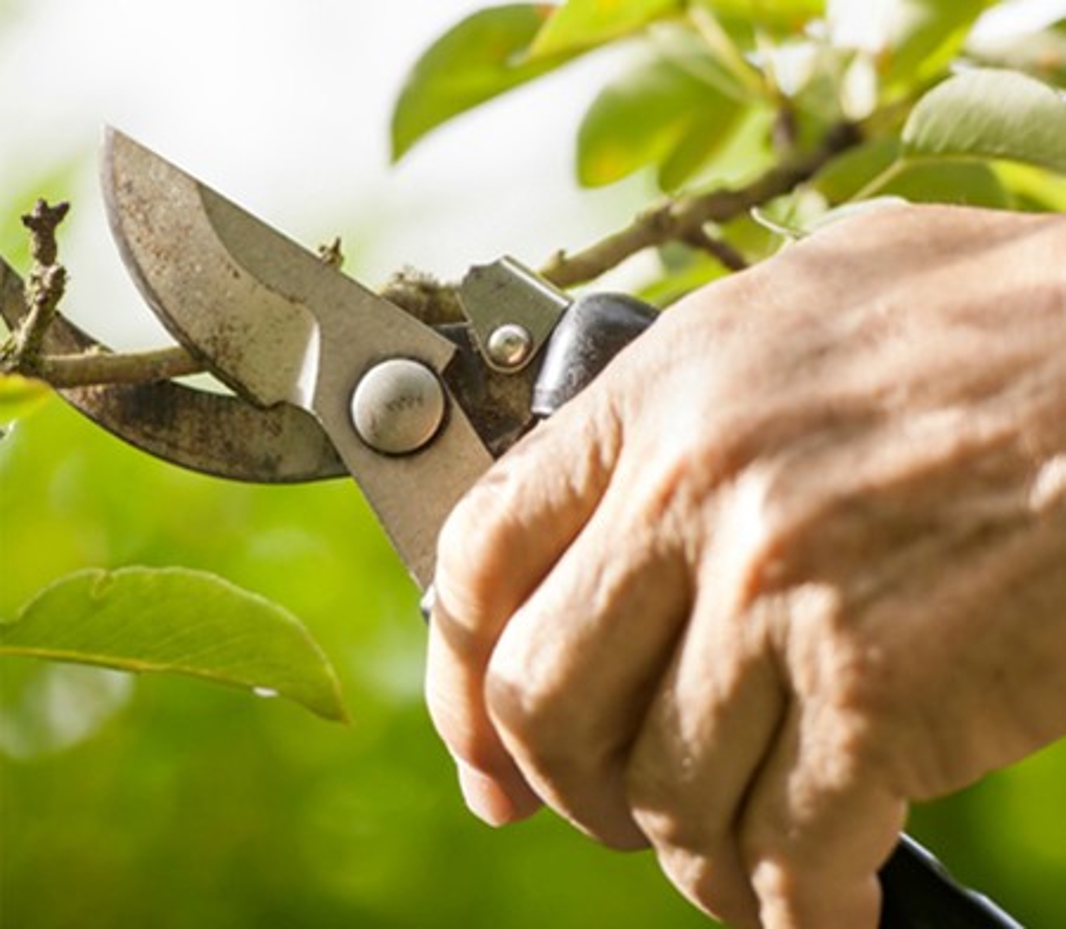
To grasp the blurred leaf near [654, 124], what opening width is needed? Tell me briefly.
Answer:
34 mm
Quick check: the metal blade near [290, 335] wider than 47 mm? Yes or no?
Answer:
No
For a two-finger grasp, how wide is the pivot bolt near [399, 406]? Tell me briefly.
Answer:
Something like 16 mm.
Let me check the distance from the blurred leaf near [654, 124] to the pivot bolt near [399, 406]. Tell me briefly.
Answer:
212 mm
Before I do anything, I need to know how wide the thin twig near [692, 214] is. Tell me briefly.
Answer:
Close to 7 mm.
